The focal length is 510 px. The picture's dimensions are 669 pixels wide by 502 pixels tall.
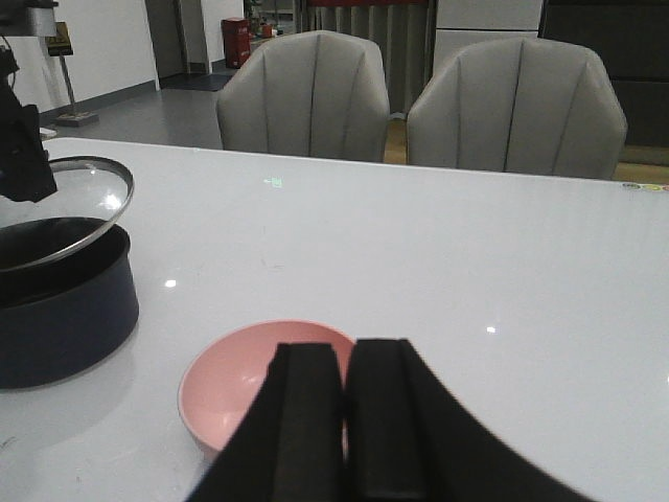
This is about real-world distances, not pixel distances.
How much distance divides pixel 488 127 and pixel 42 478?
3.796ft

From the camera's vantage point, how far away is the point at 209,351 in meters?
0.394

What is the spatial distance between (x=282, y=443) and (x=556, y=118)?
4.154 feet

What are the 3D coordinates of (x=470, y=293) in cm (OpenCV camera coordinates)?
(15.1, 5.9, 56.0)

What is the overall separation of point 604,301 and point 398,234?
9.98 inches

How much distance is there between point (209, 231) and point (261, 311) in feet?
0.697

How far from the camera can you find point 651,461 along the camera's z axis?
14.41 inches

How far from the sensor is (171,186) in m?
0.856

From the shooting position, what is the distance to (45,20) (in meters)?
0.404

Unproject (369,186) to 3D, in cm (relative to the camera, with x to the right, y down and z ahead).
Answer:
(6.2, -8.6, 84.2)

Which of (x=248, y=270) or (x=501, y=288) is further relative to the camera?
(x=248, y=270)

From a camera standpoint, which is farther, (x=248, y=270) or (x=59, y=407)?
(x=248, y=270)

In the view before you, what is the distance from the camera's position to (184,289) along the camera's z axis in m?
0.575

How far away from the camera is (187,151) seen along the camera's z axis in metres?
1.029

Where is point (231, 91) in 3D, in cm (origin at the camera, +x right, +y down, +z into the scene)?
(-26.3, -38.8, 136.1)

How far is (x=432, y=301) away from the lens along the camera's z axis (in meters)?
0.547

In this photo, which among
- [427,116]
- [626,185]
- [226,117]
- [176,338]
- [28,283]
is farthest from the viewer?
[226,117]

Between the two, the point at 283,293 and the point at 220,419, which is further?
the point at 283,293

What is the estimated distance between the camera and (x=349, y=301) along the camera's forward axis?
21.63 inches

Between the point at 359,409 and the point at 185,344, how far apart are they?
0.429 metres

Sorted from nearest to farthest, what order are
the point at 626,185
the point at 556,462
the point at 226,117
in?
the point at 556,462
the point at 626,185
the point at 226,117

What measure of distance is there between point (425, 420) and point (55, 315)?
0.410 meters

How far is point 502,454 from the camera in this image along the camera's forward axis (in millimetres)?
72
